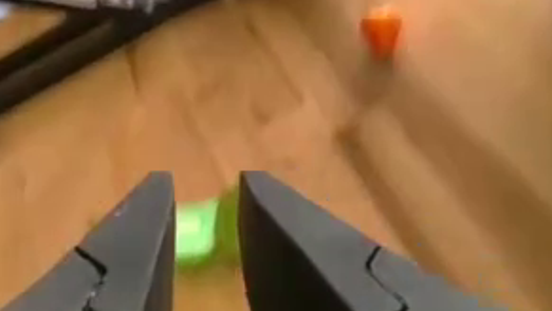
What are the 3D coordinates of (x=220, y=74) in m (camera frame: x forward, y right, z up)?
(0.556, -0.051, 0.073)

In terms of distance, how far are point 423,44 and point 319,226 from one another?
449mm

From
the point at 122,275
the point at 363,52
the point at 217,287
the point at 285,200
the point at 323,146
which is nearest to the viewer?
the point at 122,275

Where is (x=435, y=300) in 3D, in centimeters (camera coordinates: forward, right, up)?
(6.8, 1.6, -1.4)

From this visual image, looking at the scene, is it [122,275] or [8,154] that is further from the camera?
[8,154]

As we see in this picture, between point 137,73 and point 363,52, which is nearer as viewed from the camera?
point 363,52

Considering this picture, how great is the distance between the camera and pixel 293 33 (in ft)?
1.83

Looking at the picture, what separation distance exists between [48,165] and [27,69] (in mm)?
136

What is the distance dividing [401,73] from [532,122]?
9.9 cm

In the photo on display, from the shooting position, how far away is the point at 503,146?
1.455ft

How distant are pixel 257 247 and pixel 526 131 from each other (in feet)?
1.28

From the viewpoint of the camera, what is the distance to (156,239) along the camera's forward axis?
3.02 inches

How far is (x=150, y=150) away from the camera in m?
0.53

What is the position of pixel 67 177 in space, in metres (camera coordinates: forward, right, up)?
(0.541, -0.189, -0.021)

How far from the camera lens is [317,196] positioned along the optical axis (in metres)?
0.46

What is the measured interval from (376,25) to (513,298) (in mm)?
220

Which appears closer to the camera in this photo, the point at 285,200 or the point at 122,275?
the point at 122,275

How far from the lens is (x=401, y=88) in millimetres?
492

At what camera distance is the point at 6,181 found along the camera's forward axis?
1.845 feet

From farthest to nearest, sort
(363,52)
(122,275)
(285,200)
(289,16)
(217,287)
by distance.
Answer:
(289,16), (363,52), (217,287), (285,200), (122,275)

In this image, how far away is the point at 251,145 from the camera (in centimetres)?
50.3

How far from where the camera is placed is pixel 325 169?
1.549 ft

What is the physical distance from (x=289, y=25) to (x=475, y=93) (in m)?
0.17
